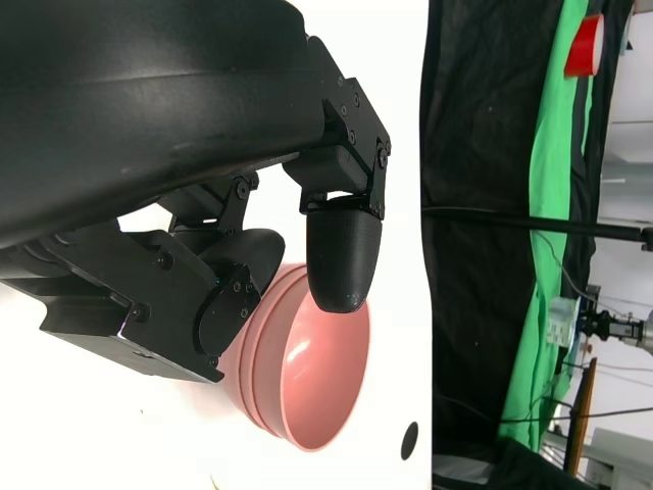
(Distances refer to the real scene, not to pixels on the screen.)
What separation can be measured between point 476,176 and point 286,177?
23.40 inches

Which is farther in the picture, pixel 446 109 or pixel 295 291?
pixel 446 109

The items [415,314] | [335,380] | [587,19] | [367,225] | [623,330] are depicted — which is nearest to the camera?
[367,225]

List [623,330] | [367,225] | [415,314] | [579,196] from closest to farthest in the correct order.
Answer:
1. [367,225]
2. [415,314]
3. [579,196]
4. [623,330]

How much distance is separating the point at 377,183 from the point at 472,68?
0.744m

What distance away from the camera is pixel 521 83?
732 mm

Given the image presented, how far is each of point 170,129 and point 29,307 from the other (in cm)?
19.0

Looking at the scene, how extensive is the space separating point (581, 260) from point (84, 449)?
1193 mm

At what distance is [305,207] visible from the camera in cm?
14.4

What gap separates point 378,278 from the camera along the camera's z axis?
19.12 inches

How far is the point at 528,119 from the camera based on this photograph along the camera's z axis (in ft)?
2.436

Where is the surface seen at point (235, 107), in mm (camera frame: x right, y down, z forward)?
(-17, -25, 72)

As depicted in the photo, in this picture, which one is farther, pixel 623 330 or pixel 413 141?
pixel 623 330

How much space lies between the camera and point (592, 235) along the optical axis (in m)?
0.720

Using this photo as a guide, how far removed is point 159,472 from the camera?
0.268 meters

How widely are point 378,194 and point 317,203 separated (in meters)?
0.021

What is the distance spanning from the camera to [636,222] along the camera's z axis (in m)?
1.720

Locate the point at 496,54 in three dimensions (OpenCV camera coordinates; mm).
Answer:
(303, -351, 739)

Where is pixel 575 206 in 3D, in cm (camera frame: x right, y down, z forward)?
(60.0, -9.5, 98.7)

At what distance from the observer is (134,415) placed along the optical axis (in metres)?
0.250

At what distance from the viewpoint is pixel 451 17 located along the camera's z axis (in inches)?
29.51

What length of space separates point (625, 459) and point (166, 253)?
1952 mm

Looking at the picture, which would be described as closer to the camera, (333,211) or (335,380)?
(333,211)
